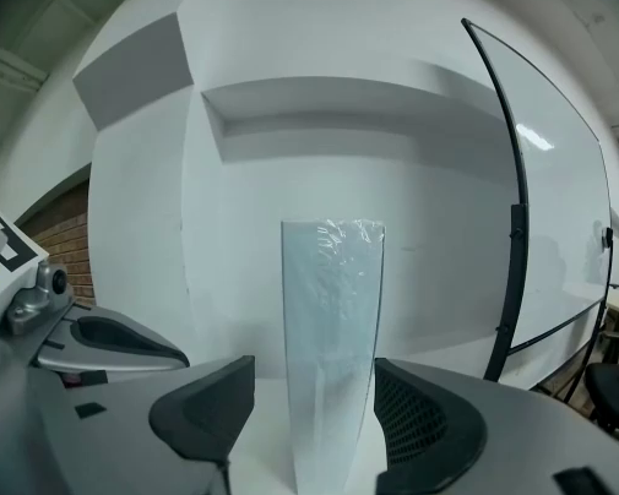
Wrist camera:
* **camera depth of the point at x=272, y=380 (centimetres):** 35
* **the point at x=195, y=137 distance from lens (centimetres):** 39
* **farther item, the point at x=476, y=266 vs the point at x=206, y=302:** point at x=476, y=266
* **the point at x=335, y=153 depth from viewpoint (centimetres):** 52
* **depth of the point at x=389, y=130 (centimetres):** 52
